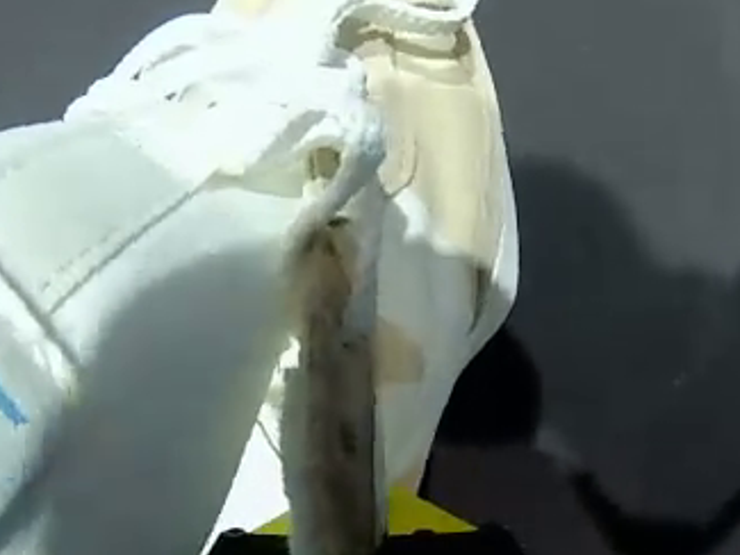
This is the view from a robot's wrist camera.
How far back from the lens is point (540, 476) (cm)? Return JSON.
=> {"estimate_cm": 19.4}
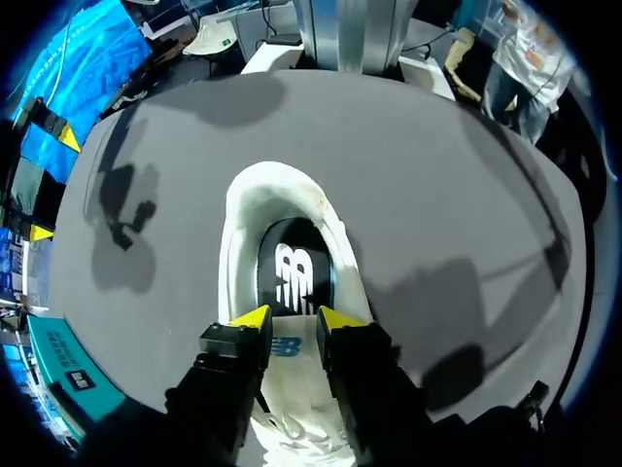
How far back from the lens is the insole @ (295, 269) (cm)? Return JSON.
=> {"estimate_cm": 15.1}
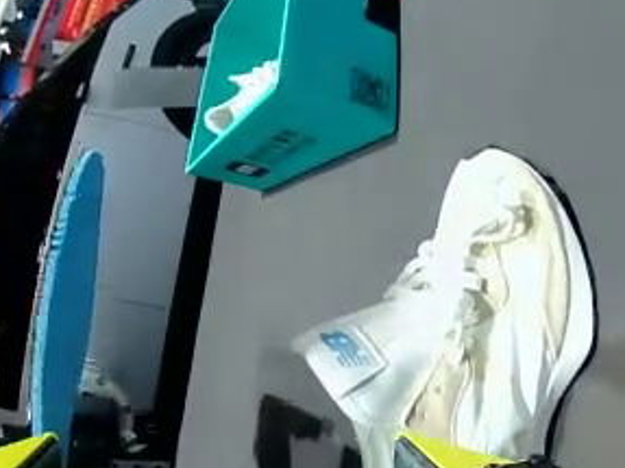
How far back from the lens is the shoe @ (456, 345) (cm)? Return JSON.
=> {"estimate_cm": 22.0}
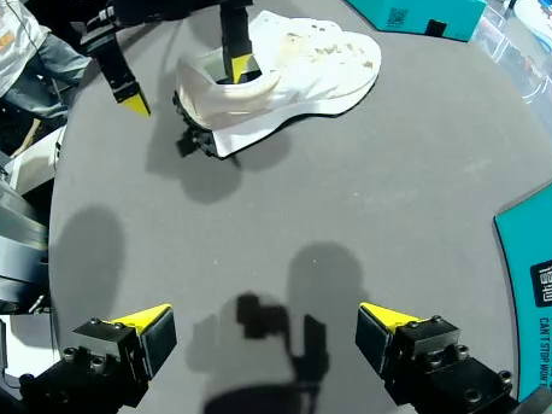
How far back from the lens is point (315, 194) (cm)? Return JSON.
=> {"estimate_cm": 27.4}
